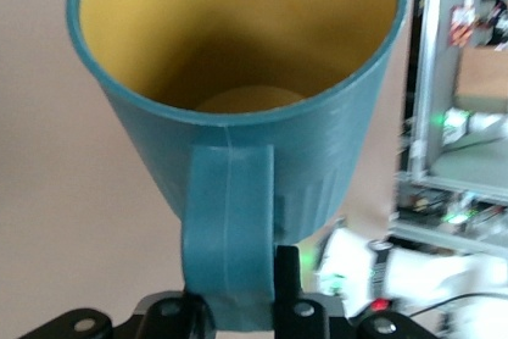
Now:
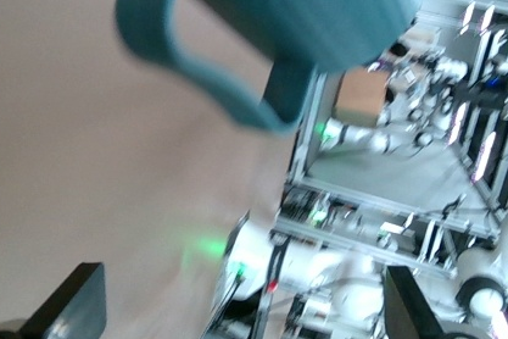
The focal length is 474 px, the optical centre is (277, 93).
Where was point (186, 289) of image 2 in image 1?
hidden
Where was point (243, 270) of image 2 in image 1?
[340, 284]
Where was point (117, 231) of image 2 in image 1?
[97, 237]
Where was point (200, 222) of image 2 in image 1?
hidden
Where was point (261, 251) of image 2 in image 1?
[360, 262]
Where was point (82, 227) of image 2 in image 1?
[16, 231]
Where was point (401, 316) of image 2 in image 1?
on the gripper
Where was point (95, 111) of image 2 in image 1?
out of view
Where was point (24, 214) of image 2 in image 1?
out of view
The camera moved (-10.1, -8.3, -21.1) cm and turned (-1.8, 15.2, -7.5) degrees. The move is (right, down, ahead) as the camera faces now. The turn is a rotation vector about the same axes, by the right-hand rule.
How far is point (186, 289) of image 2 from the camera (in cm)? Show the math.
In image 1: hidden, so can't triangulate
Depth ≈ 100.0 cm
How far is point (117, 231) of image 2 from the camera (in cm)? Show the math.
In image 1: (97, 237)
Lens distortion: small
Corrected for the turn = (97, 237) rotated by (1.8, -15.2, 7.5) degrees = (-85, 205)
Shift in x = -85 − 117 = -202 px
Pixels from centre = -85 − 277 = -362 px
Depth = (focal length × move right − pixels from centre × move ahead) / shift = (474 × (-10.1) − (-362) × (-21.1)) / (-202) = (-4787.4 − 7638.2) / (-202) = -12425.6 / (-202) = 61.5 cm
